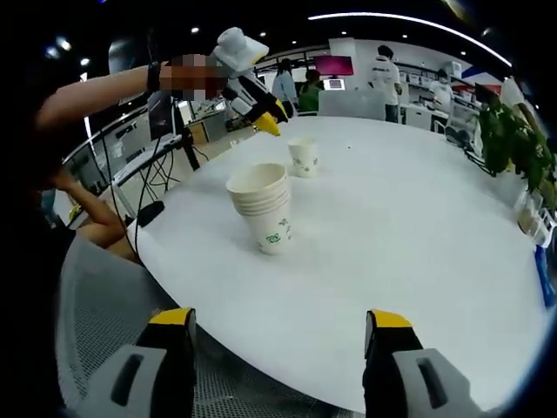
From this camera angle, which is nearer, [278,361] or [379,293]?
[278,361]

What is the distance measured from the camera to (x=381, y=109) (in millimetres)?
809

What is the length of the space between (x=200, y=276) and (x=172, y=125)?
486 millimetres

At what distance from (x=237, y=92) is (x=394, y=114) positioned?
2.50m

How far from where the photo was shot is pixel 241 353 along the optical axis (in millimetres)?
166

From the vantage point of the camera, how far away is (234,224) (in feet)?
1.12

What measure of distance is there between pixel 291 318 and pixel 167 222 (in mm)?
377

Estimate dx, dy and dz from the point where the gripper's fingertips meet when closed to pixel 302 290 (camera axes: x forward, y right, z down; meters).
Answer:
(0.090, 0.017, 0.030)

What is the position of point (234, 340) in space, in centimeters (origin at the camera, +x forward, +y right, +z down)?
(17.9, -5.3, 14.0)

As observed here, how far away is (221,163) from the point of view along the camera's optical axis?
24.65 inches

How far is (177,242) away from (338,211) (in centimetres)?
32.1

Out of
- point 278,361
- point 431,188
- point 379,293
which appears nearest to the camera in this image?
point 278,361

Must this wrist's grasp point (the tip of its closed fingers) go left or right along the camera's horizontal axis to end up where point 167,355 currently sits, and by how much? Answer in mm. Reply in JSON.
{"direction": "left", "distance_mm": 60}

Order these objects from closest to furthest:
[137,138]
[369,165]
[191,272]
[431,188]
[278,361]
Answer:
[278,361] → [191,272] → [431,188] → [369,165] → [137,138]

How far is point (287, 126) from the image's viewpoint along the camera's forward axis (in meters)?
0.91

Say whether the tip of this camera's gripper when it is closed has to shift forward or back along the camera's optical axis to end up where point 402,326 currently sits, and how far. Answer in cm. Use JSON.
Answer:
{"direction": "back", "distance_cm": 6.3}

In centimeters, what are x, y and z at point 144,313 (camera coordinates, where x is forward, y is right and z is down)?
(20.3, -21.3, 14.2)

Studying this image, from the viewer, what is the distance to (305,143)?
40.2 cm

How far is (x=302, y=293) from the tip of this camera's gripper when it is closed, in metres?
0.10

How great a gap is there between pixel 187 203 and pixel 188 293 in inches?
11.30

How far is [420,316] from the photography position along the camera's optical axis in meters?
0.15

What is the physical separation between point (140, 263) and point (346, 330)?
0.41 metres

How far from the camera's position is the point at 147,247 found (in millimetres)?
341

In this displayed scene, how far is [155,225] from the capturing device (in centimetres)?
40.1

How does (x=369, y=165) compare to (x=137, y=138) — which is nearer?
(x=369, y=165)

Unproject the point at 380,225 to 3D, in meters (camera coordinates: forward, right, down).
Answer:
(0.271, 0.167, 0.004)

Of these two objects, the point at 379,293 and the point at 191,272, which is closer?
the point at 379,293
